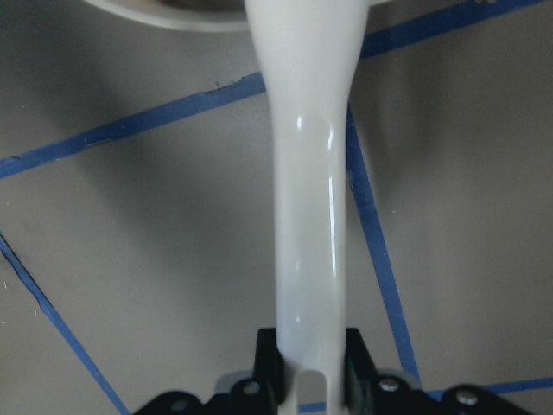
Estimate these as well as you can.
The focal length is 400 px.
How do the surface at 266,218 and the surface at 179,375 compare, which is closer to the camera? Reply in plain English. The surface at 266,218 is closer to the camera.
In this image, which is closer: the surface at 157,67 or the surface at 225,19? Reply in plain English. Should be the surface at 225,19.
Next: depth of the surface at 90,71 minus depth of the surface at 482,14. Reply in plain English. Depth difference is 1.4 inches.
